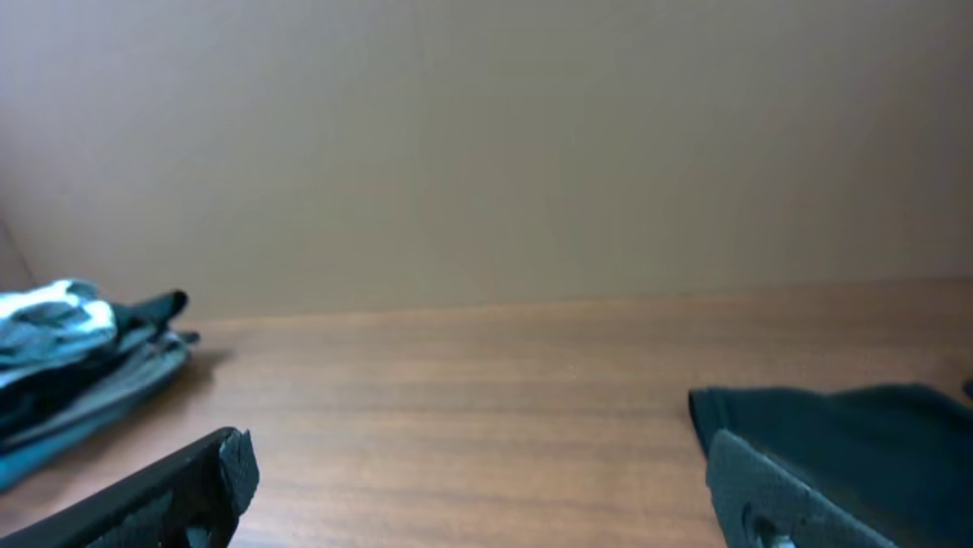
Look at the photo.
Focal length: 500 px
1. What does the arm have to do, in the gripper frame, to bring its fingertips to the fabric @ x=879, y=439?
10.9 inches right; 7.0 inches down; 7.6 inches forward
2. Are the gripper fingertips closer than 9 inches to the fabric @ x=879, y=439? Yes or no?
no
